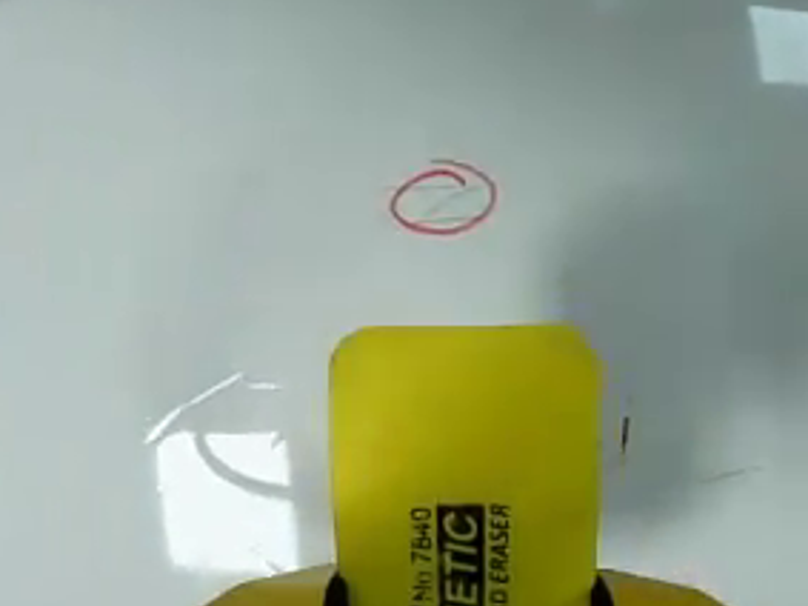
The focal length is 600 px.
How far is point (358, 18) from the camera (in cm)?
21.6
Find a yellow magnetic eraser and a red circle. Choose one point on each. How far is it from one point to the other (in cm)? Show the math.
Yellow magnetic eraser: at (463, 430), depth ≈ 9.6 cm
Red circle: at (458, 172), depth ≈ 21.4 cm
Gap in the image plane ≈ 7.0 cm
Depth gap = 21.4 - 9.6 = 11.8 cm
Straight-line distance = √(gap in the image plane² + depth gap²) = √(7.0² + 11.8²) = 13.7 cm
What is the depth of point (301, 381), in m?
0.214
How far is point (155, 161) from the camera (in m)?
0.219
